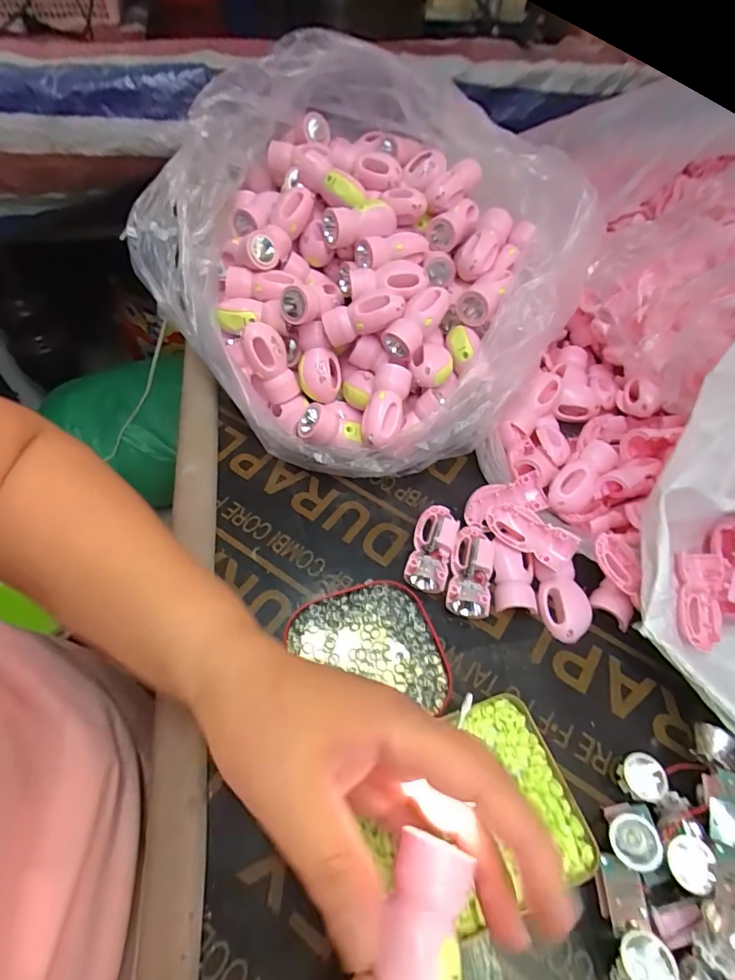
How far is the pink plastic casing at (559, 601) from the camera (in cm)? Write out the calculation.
Edges: (562, 566), (572, 644)
True size ≈ 5.7 cm
Size in pixels = √((572 − 562)² + (644 − 566)²) = 79 px
Focal length ≈ 480 px
Depth = focal length × true size ÷ size in pixels = 480 × 5.7 ÷ 79 = 34.6 cm
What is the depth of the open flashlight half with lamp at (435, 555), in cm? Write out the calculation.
Edges: (443, 506), (421, 592)
True size ≈ 6.7 cm
Size in pixels = √((443 − 421)² + (592 − 506)²) = 89 px
Depth = focal length × true size ÷ size in pixels = 480 × 6.7 ÷ 89 = 36.1 cm
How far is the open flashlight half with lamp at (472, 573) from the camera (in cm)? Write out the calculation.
Edges: (476, 527), (466, 618)
True size ≈ 6.8 cm
Size in pixels = √((476 − 466)² + (618 − 527)²) = 92 px
Depth = focal length × true size ÷ size in pixels = 480 × 6.8 ÷ 92 = 35.5 cm
